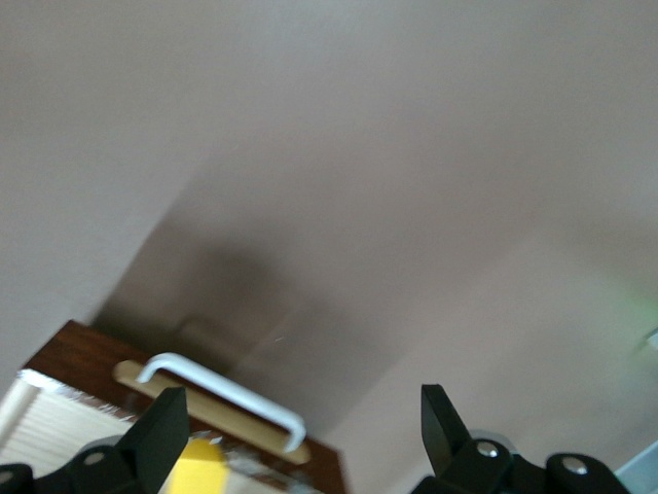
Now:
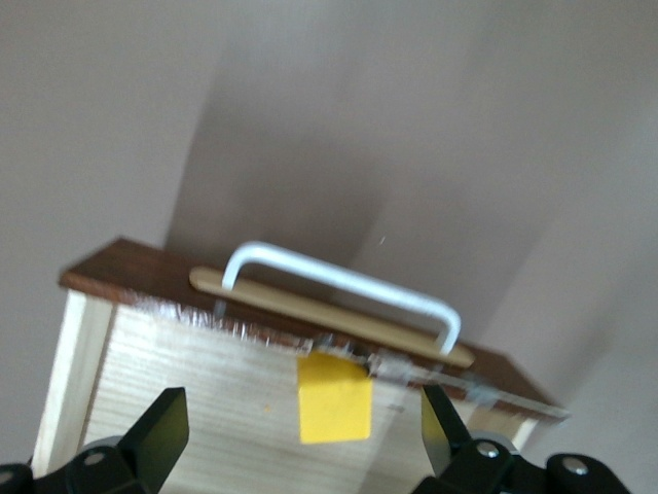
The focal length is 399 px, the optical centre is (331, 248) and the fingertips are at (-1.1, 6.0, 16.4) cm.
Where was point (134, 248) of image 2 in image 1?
[79, 334]
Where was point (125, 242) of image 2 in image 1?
[73, 324]
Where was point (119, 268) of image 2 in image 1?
[64, 357]
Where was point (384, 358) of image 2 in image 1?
[240, 454]
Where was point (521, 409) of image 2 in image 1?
out of view
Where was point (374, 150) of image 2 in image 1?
[286, 275]
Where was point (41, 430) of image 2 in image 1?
out of view
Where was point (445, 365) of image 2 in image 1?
[284, 463]
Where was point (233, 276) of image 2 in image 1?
[147, 377]
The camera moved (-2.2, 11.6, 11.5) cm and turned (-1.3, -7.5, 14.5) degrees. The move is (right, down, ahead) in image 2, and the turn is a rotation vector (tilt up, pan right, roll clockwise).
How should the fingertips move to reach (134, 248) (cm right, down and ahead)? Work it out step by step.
Match in image 1: (79, 334)
Lens distortion: small
Corrected for the turn = (79, 334) rotated by (1.3, 7.5, -14.5) degrees = (173, 369)
Shift in y = 369 - 248 = 121 px
Pixels from centre = 369 - 248 = 121 px
Depth = (focal length · move down - pixels from centre · move ahead) / shift = (399 · 11.6 - 121 · 11.5) / 121 = (4628.4 - 1391.5) / 121 = 3236.9 / 121 = 26.8 cm
Right of the camera ≈ -13.4 cm
Down from the camera ≈ 0.0 cm
From the fingertips = (right, down, depth) - fingertips = (-13.4, 0.0, 26.8) - (-1.1, 6.0, 16.4) = (-12.3, -6.0, 10.4) cm
Would the fingertips close on that exact spot? no
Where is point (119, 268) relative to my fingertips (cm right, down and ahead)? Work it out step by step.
Match in image 1: (64, 357)
Lens distortion: small
Corrected for the turn = (64, 357) rotated by (1.3, 7.5, -14.5) degrees = (166, 393)
Shift in y = 393 - 268 = 125 px
Pixels from centre = 393 - 248 = 145 px
Depth = (focal length · move down - pixels from centre · move ahead) / shift = (399 · 11.6 - 145 · 11.5) / 125 = (4628.4 - 1667.5) / 125 = 2960.9 / 125 = 23.7 cm
Right of the camera = (x - centre x) · depth / focal length = (119 - 331) · 23.7 / 399 = -12.6 cm
Down from the camera = (y - centre y) · depth / focal length = (268 - 248) · 23.7 / 399 = 1.2 cm
From the fingertips = (right, down, depth) - fingertips = (-12.6, 1.2, 23.7) - (-1.1, 6.0, 16.4) = (-11.5, -4.8, 7.3) cm
Would the fingertips close on that exact spot? no
